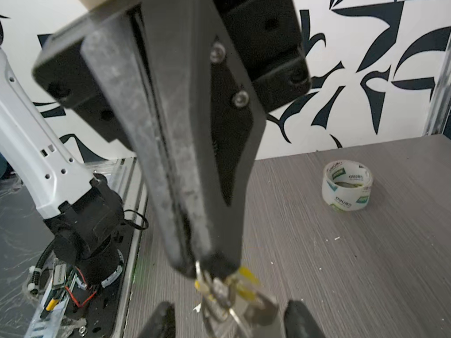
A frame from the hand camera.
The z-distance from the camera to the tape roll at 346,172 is 595 mm.
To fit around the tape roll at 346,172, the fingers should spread 83 mm.
